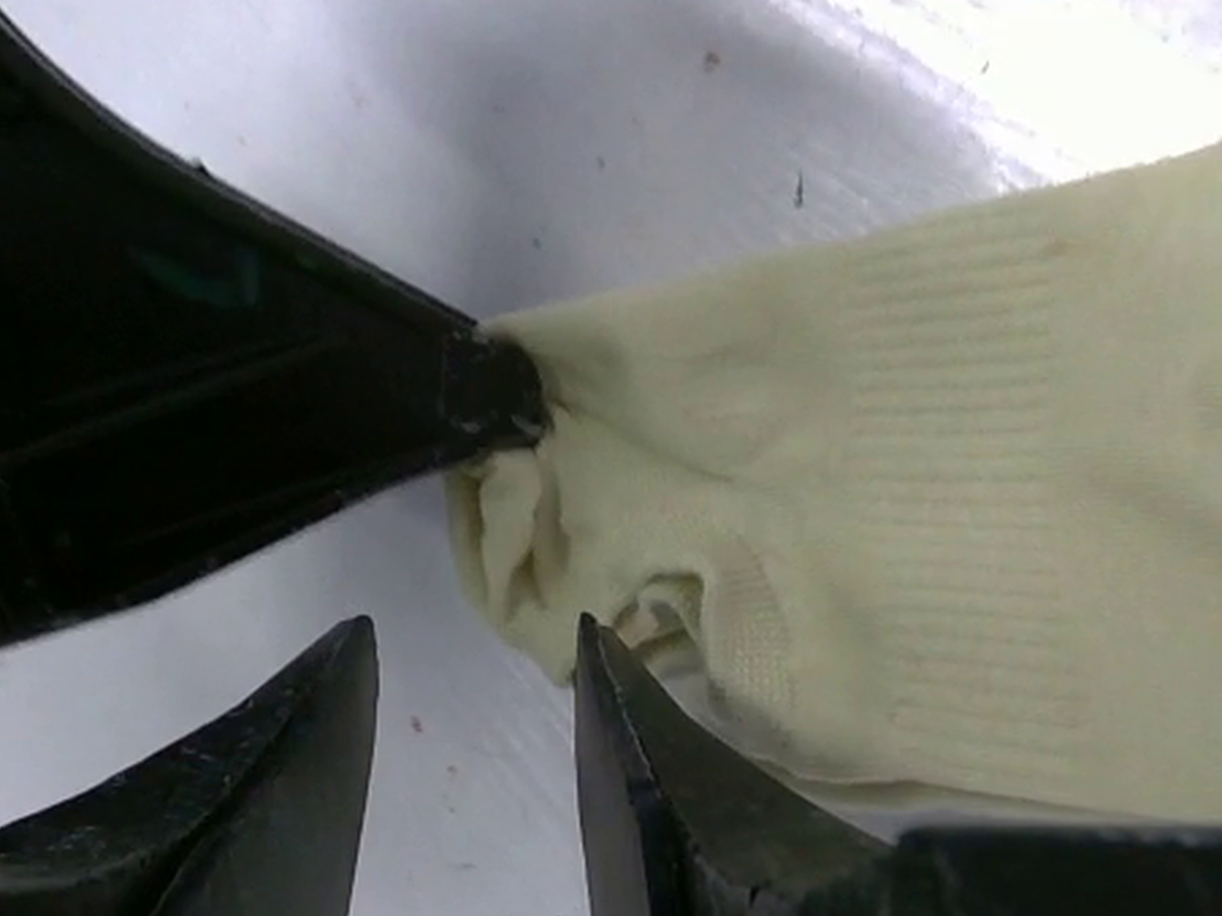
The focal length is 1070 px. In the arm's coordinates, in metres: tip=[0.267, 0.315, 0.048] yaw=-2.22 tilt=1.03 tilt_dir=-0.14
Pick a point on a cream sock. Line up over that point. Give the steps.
Cream sock: pixel (979, 489)
Spot straight below the gripper: (585, 630)
Error right in the picture ~ 0.059 m
Error up in the picture ~ 0.022 m
Picture right, in the arm's axes = (cos(yaw), sin(yaw)) = (cos(-2.22), sin(-2.22)) = (-0.605, -0.797)
Picture up, in the arm's axes = (-sin(yaw), cos(yaw)) = (0.797, -0.605)
Move = error right * picture right + error up * picture up = 0.059 * (-0.605, -0.797) + 0.022 * (0.797, -0.605) = (-0.018, -0.060) m
New position = tip + move = (0.267, 0.315) + (-0.018, -0.060) = (0.249, 0.255) m
Length of the move = sqrt((-0.018)**2 + (-0.060)**2) = 0.063 m
Already lined up (within 0.02 m)? 0.063 >= 0.02, so no
